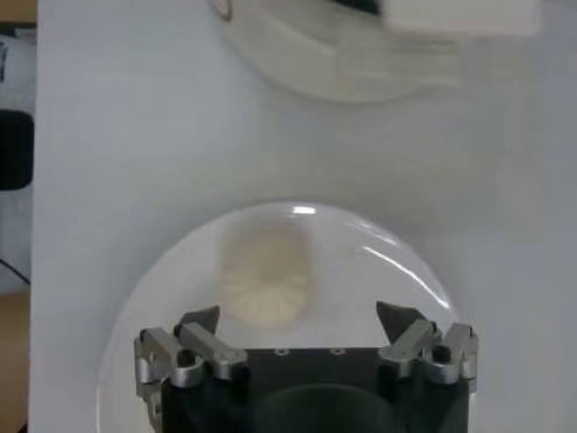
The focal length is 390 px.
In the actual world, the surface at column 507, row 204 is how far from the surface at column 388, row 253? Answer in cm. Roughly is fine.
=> 14
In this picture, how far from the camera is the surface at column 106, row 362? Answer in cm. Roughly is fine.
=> 30
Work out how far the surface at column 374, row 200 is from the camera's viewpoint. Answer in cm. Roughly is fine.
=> 37
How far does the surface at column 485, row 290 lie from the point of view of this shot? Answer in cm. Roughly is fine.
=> 37
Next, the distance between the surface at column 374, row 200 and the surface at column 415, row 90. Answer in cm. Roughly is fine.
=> 12
